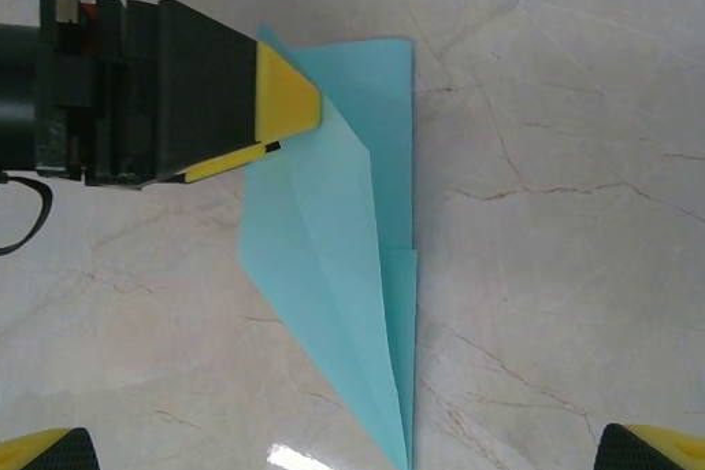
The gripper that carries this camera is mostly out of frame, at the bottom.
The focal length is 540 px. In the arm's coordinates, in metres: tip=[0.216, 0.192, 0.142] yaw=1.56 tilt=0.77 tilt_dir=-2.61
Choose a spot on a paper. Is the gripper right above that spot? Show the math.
Paper: at (326, 229)
Spot straight below the gripper: (498, 393)
Gap right in the picture ≈ -0.067 m
Gap up in the picture ≈ 0.070 m
Picture right, in the arm's axes = (cos(yaw), sin(yaw)) = (cos(1.56), sin(1.56)) = (0.011, 1.000)
Picture up, in the arm's axes = (-sin(yaw), cos(yaw)) = (-1.000, 0.011)
Move = gap right × picture right + gap up × picture up = -0.067 × (0.011, 1.000) + 0.070 × (-1.000, 0.011) = (-0.071, -0.066) m
Target = tip + move = (0.216, 0.192) + (-0.071, -0.066) = (0.145, 0.126) m
Length of the move = √((-0.071)² + (-0.066)²) = 0.097 m
Lined up (within 0.02 m)? 0.097 ≥ 0.02, so no
